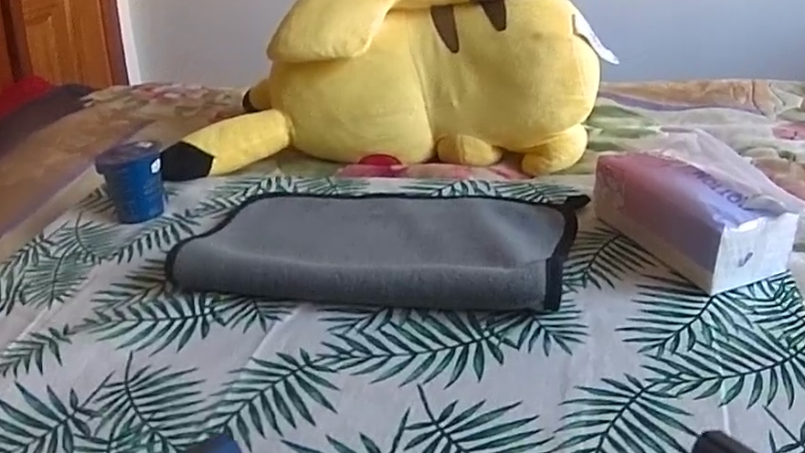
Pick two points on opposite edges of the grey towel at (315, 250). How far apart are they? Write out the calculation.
True span ~ 29.1 cm
Edge pixels: (175, 249), (566, 254)
Span in the image = sqrt((566 - 175)**2 + (254 - 249)**2) = 391 px
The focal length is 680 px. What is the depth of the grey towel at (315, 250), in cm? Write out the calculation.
Distance from the camera = focal length * true span / span in the image = 680 * 29.1 / 391 = 50.6 cm
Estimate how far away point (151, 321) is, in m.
0.43
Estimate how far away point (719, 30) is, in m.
1.54
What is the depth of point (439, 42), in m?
0.71
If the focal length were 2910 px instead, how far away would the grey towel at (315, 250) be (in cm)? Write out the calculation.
Distance from the camera = focal length * true span / span in the image = 2910 * 29.1 / 391 = 216.6 cm
